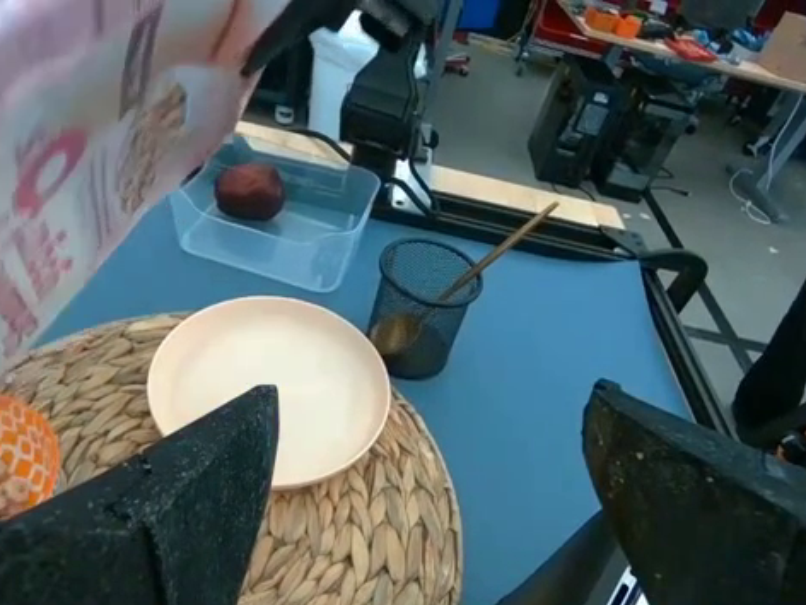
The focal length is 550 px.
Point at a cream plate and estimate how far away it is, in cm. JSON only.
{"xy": [258, 340], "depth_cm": 47.4}
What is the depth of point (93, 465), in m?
0.369
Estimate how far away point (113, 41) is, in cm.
19.3
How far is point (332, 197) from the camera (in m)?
0.660
